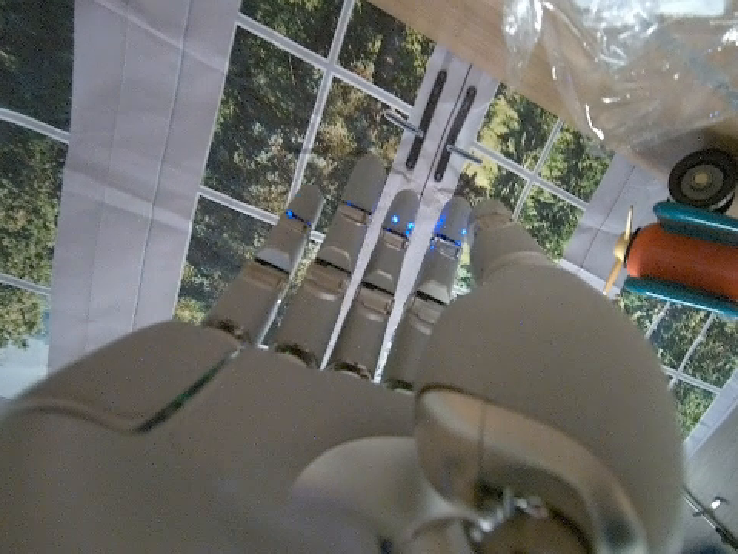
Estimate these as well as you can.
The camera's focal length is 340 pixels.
Out of the point at (93,280) and the point at (643,263), closest to the camera is the point at (643,263).
The point at (720,400) lies at a distance from the point at (51,334) of about 129.8 cm.
Between the point at (386,140) and the point at (737,282), the distance is 42.1 cm.
The Euclidean distance from the point at (22,356) to the point at (643,263) measures 87.0 cm.
The range from the camera to the point at (737,282) is 31.0 cm.
The estimated depth of the point at (386,140) from the camera is 48.3 cm.
The point at (51,334) sits 54.2 cm from the camera.
Looking through the camera, the point at (22,356) is about 55.0 cm away.
